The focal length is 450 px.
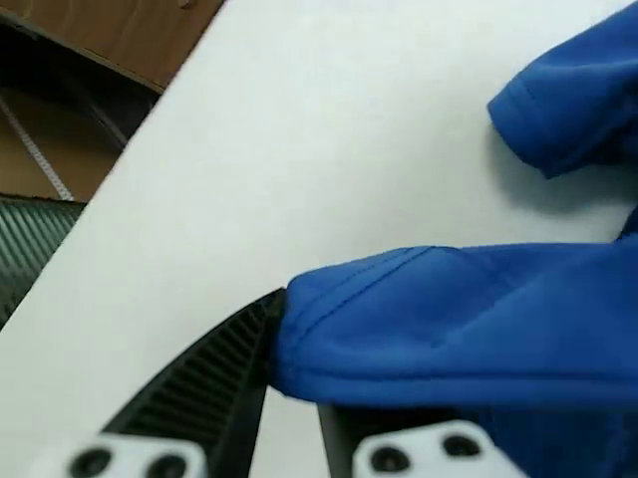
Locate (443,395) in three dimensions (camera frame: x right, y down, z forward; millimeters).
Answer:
(25, 31, 90)

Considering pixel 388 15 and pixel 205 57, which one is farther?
pixel 205 57

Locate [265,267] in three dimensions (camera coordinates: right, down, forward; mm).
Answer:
(-31, 15, 265)

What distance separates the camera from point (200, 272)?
0.28 meters

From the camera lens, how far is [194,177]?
0.956 feet

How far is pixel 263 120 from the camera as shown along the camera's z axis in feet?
0.90

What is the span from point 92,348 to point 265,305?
0.25m

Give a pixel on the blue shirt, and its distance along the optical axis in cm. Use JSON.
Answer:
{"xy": [449, 319], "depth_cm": 11.1}

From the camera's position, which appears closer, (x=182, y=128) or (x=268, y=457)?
(x=268, y=457)

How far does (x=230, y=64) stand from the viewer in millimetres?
287

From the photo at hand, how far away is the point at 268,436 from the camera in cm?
25.7

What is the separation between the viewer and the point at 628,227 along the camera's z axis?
0.624 feet

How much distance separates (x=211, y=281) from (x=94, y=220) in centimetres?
11.8

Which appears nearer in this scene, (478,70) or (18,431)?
(478,70)

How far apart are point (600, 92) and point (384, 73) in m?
0.10

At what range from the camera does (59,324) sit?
34.0 cm

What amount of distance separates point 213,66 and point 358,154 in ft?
0.40

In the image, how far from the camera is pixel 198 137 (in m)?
0.29
